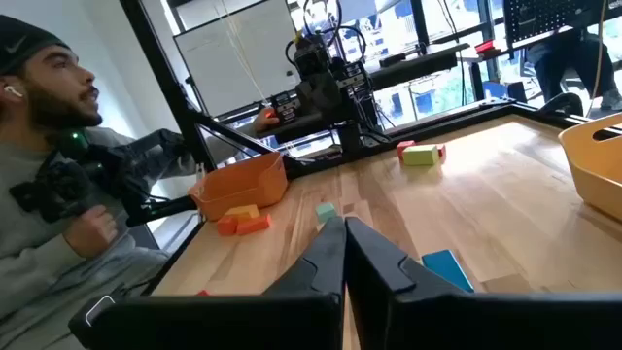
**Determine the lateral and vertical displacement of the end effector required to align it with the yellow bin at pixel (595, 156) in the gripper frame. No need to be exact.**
It's 0.30 m to the right and 0.05 m down in the gripper's frame.

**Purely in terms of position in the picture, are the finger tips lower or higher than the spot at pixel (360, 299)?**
The finger tips are higher in the picture.

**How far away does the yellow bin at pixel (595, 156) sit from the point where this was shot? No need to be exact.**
Around 0.36 m.

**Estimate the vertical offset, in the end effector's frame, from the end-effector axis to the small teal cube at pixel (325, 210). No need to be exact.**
Go 0.17 m down.

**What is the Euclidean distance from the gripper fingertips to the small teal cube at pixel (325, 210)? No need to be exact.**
My estimate: 0.39 m.

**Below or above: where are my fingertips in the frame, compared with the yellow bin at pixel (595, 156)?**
The fingertips appear below the yellow bin at pixel (595, 156) in the frame.

